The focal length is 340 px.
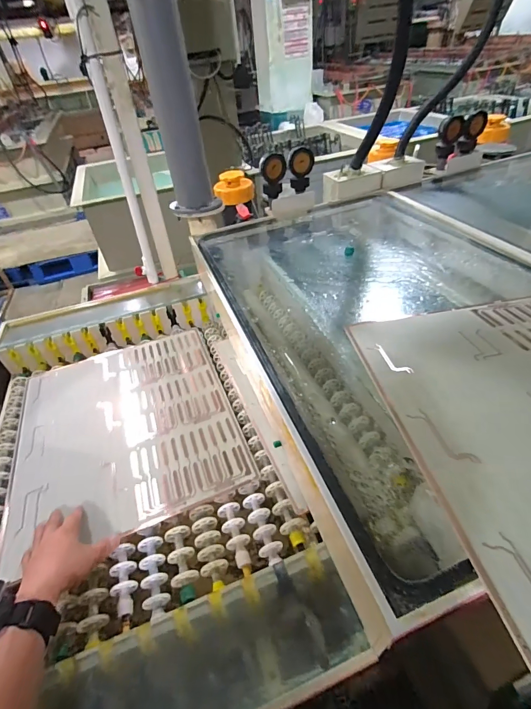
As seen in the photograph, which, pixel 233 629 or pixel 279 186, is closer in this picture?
pixel 233 629

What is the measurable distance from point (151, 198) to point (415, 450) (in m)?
0.880

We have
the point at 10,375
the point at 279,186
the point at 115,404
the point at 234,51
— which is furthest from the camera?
the point at 234,51

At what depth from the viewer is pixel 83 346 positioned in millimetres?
940

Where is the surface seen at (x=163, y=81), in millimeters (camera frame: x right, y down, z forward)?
(-256, -682, 862)

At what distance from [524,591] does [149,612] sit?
0.474 m

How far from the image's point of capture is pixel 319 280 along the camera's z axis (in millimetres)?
781

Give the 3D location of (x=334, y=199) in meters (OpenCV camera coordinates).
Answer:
(0.221, -0.497, 1.103)

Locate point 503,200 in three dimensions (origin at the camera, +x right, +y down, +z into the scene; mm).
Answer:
(798, -513, 1152)

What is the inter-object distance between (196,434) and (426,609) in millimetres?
479

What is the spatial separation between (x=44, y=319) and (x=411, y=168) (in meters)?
1.218

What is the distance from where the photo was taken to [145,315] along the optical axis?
0.952m

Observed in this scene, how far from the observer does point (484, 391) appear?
438 millimetres

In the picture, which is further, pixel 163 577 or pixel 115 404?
pixel 115 404

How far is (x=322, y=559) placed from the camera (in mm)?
463

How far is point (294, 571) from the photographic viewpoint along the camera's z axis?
0.461m

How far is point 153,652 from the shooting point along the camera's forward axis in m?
0.412

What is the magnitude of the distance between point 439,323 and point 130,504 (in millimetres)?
616

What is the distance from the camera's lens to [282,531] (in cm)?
56.8

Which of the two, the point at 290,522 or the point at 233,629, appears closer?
the point at 233,629

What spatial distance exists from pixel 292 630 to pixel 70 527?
352 millimetres

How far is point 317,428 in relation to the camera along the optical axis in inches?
24.09

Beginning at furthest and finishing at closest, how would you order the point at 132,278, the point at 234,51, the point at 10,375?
the point at 132,278 → the point at 234,51 → the point at 10,375
